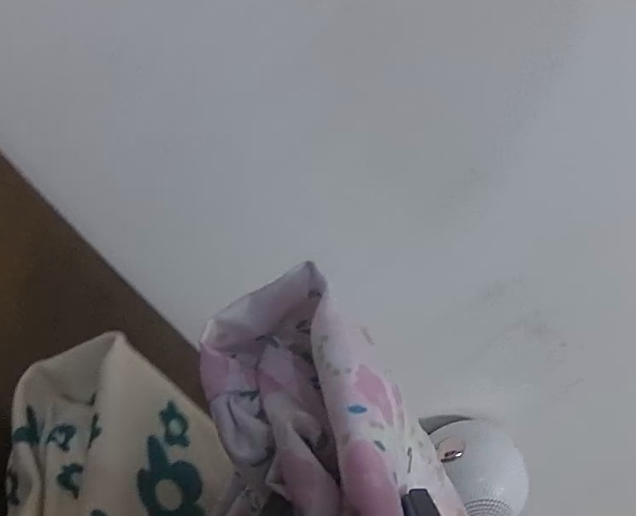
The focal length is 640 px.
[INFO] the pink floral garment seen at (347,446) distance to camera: 0.129 meters
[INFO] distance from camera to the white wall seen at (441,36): 0.253 meters
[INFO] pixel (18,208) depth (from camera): 0.238 meters
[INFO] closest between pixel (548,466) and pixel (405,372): pixel (405,372)
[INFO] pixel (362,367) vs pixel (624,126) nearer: pixel (362,367)
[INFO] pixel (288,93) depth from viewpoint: 0.265 meters
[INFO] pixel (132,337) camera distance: 0.276 meters
